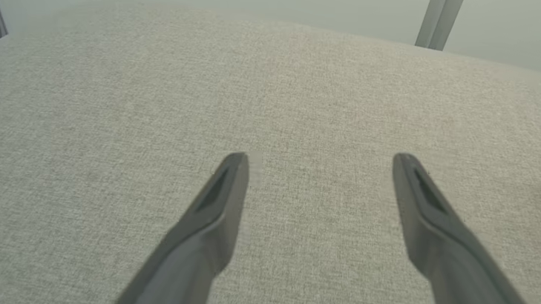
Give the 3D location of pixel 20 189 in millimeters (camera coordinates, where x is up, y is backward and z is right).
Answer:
(-22, -220, -143)

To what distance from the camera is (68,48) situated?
13.34 inches

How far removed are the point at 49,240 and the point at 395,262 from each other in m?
0.185

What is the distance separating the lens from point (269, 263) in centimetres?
19.5

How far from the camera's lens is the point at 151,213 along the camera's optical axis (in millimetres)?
212

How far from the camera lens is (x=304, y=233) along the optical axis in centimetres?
20.8

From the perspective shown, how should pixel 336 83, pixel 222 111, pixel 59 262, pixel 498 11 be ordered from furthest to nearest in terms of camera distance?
pixel 498 11
pixel 336 83
pixel 222 111
pixel 59 262

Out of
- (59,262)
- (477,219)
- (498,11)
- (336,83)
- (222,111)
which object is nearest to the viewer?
(59,262)

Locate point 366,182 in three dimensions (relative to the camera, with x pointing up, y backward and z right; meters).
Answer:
(-0.020, -0.237, 0.064)

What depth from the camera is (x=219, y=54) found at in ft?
1.142

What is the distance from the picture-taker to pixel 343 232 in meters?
0.210

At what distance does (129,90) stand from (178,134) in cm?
6.8

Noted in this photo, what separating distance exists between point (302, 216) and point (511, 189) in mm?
154

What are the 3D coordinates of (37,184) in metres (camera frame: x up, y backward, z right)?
(-0.019, -0.223, -0.135)

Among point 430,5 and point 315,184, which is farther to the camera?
point 430,5

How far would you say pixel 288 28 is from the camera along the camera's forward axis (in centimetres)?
41.8

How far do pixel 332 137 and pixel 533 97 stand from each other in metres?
0.239

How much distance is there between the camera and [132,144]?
25.0 centimetres

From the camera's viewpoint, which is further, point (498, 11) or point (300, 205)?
point (498, 11)

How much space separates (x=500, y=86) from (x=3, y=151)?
1.406 ft

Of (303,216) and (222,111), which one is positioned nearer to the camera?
(303,216)

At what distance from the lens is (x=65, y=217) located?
20.8cm

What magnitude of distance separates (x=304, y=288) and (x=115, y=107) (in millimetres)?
190
